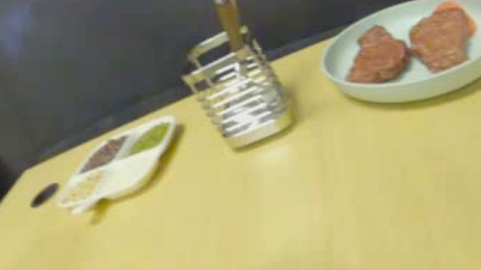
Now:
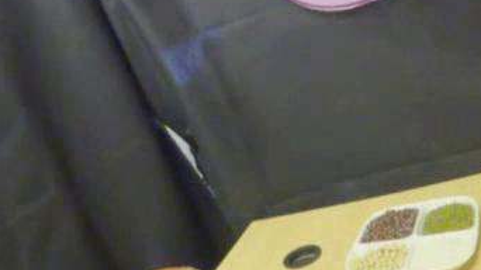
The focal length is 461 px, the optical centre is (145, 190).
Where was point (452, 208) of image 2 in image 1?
[156, 129]
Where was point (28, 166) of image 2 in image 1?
out of view
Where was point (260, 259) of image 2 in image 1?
[17, 204]
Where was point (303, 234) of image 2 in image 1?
[53, 173]
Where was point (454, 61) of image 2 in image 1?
out of view
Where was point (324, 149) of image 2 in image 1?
[76, 96]
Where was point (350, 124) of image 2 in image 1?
[92, 69]
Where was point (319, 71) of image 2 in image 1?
[53, 26]
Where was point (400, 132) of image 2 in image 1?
[138, 69]
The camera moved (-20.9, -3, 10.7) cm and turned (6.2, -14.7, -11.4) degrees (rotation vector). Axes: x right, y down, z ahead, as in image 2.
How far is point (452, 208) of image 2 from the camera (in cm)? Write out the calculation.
In image 1: (156, 129)
Lens distortion: too large to triangulate
Estimated depth ≈ 50.5 cm
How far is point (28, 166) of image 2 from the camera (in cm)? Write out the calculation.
In image 1: out of view, so can't triangulate
Estimated depth ≈ 76.3 cm
